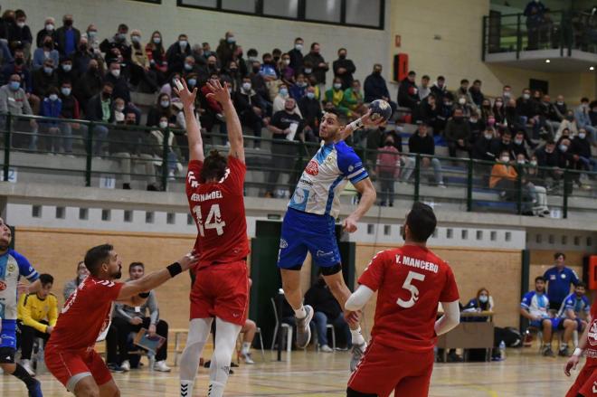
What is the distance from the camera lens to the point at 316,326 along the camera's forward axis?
22125 millimetres

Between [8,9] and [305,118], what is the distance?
7.82m

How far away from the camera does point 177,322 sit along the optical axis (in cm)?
2164

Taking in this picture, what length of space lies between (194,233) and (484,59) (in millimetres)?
16890

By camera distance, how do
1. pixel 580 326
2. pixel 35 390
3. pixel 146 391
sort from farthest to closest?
pixel 580 326
pixel 146 391
pixel 35 390

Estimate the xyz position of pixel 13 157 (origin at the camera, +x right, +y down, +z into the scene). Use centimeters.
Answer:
(-495, -71, 1961)

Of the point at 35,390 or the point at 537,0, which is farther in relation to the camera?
the point at 537,0

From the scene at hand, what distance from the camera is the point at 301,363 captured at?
63.6ft

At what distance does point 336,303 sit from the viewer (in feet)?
73.7

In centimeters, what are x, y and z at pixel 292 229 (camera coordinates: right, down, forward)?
(-6, 32, 1161)

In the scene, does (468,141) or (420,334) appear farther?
(468,141)

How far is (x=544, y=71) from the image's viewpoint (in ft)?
121

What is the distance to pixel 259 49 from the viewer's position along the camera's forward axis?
31.5 metres

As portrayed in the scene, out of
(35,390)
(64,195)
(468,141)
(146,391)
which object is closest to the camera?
(35,390)

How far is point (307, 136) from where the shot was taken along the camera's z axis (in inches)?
973

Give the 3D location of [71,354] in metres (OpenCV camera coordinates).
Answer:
(-1.89, 1.29, 9.40)

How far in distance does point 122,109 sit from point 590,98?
1979cm

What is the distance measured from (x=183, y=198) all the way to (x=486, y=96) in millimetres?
16549

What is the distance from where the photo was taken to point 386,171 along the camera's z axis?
78.0 ft

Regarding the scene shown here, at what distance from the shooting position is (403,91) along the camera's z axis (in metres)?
30.5

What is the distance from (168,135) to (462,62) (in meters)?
16.6

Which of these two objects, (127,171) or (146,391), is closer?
(146,391)

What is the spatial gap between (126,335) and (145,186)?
14.2 ft
